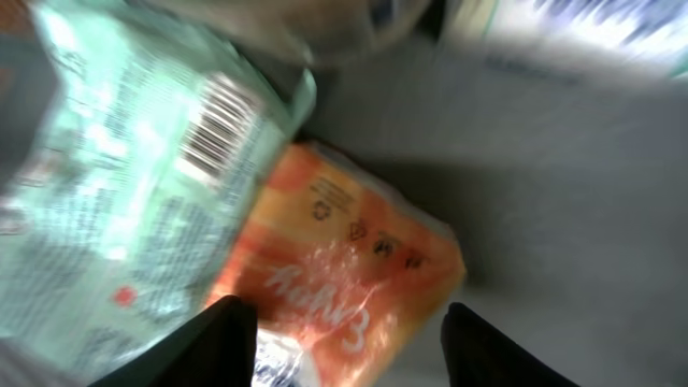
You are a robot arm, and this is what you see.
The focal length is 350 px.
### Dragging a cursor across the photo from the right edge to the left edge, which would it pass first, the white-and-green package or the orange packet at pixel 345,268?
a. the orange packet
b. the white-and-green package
a.

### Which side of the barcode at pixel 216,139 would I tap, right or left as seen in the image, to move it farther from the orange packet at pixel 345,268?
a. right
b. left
a.

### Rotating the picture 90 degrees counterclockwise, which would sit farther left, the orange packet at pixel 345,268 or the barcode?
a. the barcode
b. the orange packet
a.

